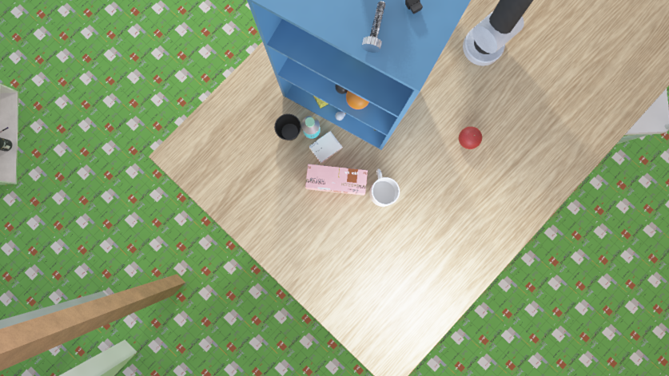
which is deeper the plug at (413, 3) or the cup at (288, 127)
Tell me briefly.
Probably the cup.
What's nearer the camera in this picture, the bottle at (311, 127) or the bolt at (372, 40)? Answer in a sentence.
The bolt sits closer.
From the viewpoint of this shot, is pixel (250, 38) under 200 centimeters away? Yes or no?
no
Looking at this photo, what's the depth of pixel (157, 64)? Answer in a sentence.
Its depth is about 252 centimeters.
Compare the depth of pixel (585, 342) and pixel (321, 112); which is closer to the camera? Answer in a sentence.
I'd say pixel (321, 112).
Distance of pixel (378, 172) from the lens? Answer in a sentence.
That's 144 centimeters.
